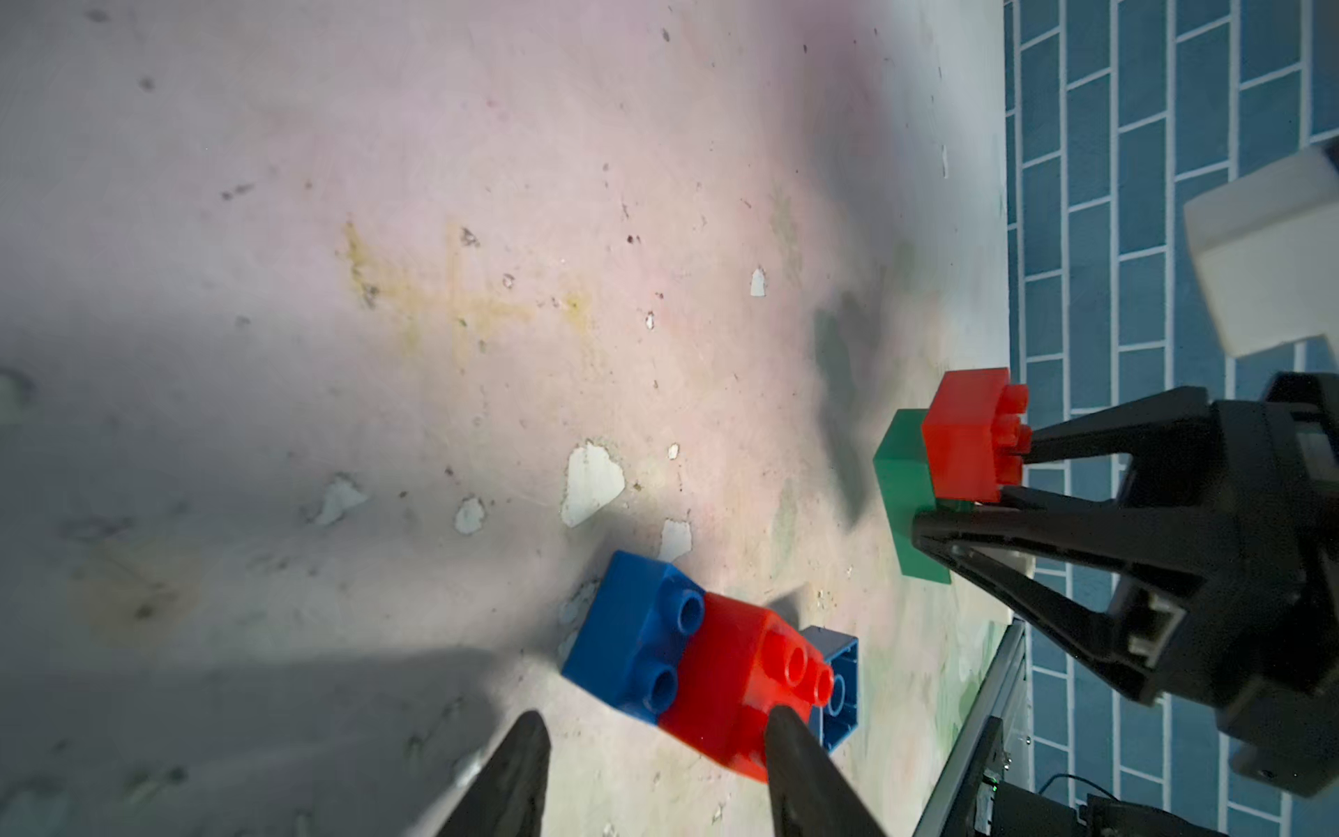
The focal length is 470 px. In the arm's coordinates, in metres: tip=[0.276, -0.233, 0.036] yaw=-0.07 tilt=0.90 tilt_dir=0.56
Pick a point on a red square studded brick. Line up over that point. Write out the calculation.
Red square studded brick: pixel (738, 682)
Where the gripper would land: (634, 702)
Error right in the picture ≈ 0.018 m
Error up in the picture ≈ 0.002 m
Picture right, in the arm's axes = (cos(yaw), sin(yaw)) = (cos(-0.07), sin(-0.07)) = (0.998, -0.070)
Picture up, in the arm's axes = (-sin(yaw), cos(yaw)) = (0.070, 0.998)
Move = error right × picture right + error up × picture up = 0.018 × (0.998, -0.070) + 0.002 × (0.070, 0.998) = (0.018, 0.001) m
Target = tip + move = (0.276, -0.233) + (0.018, 0.001) = (0.294, -0.232) m
Distance to move = √(0.018² + 0.001²) = 0.018 m
Lined up before moving (within 0.02 m)? 0.018 < 0.02, so yes
